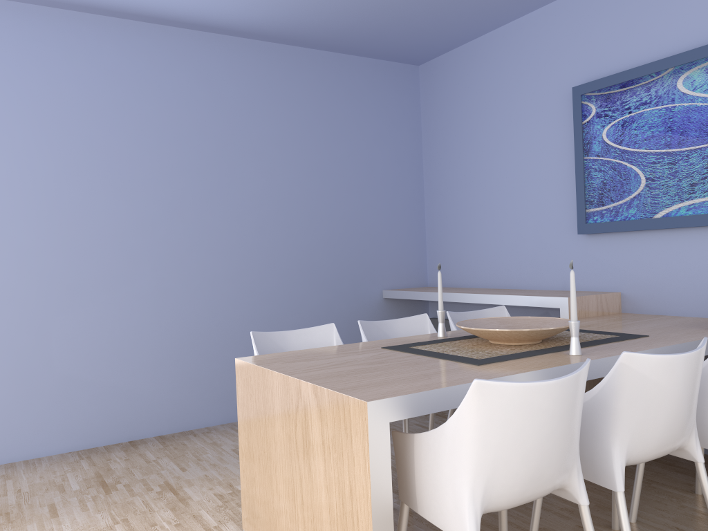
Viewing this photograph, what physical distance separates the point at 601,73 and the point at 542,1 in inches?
26.2

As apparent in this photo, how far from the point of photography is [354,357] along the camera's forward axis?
2397 millimetres

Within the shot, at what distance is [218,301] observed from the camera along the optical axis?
422cm

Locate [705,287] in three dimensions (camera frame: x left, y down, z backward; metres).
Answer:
(-1.82, 0.12, -3.18)

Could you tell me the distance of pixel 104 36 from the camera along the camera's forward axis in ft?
12.7

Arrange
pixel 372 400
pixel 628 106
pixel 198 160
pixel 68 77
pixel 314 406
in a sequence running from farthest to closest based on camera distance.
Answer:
pixel 198 160, pixel 68 77, pixel 628 106, pixel 314 406, pixel 372 400

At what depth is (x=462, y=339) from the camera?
108 inches

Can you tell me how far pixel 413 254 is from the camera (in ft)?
16.7

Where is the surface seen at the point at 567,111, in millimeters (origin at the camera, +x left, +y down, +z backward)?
(-1349, -973, -3877)

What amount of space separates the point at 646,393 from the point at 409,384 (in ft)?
2.35

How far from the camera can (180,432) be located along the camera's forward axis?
4064 millimetres

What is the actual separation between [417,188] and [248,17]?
1923 millimetres

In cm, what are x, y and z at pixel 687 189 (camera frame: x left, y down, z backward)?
(-173, -39, -317)

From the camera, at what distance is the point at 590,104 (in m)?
3.65

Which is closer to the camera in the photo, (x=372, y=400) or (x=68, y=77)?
(x=372, y=400)

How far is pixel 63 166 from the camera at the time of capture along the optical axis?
12.2ft

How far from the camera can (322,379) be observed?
1.97 metres

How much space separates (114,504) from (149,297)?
4.76 ft

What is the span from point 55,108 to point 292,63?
167 centimetres

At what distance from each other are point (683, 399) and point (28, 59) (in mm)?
3795

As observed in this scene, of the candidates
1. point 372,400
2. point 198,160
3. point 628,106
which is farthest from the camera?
point 198,160

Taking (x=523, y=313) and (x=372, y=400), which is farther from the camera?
(x=523, y=313)

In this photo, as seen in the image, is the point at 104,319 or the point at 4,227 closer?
the point at 4,227
